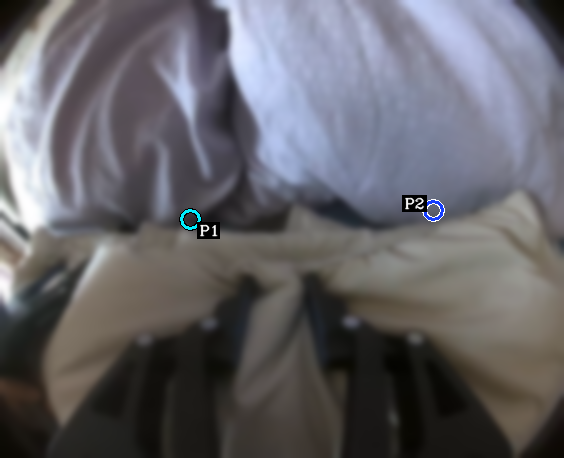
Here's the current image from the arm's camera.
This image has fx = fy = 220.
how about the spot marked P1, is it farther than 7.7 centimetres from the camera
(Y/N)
Y
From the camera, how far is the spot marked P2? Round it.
11 centimetres
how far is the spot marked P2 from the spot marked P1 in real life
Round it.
20 centimetres
